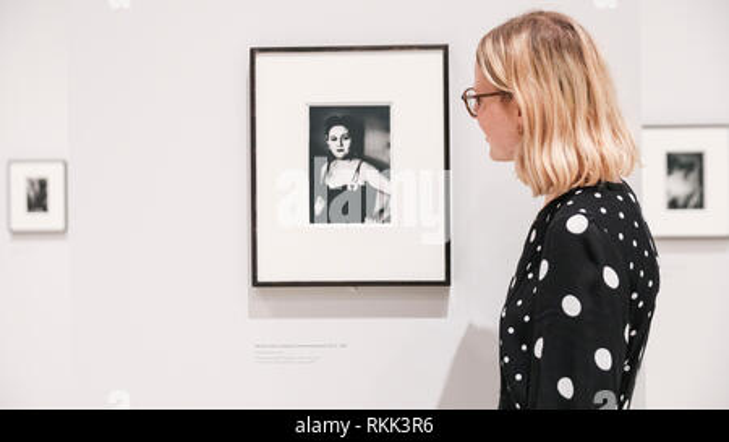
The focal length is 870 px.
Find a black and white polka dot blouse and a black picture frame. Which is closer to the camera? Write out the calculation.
Black and white polka dot blouse: pixel (579, 303), depth ≈ 127.8 cm
Black picture frame: pixel (253, 164), depth ≈ 164.9 cm
Depths: 127.8 < 164.9
Answer: black and white polka dot blouse
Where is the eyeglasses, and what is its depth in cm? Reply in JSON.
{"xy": [477, 99], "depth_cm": 146.2}
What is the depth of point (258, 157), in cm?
165.0
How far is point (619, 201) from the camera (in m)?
1.338
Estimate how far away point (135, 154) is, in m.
1.668
